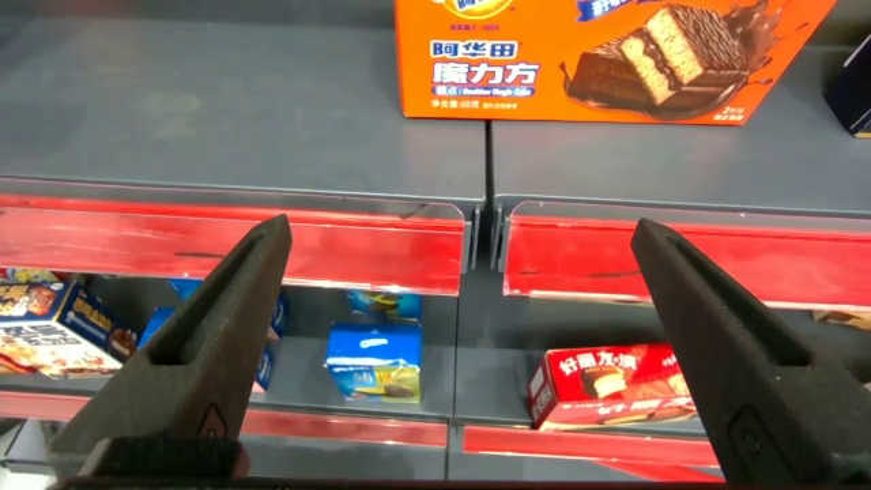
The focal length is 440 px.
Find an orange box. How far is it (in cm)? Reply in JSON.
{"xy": [561, 60], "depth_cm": 20.6}
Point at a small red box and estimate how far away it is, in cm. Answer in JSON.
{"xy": [596, 385], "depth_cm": 46.2}
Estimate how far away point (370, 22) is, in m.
0.29
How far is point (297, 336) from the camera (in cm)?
59.8
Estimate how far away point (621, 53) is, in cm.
20.3
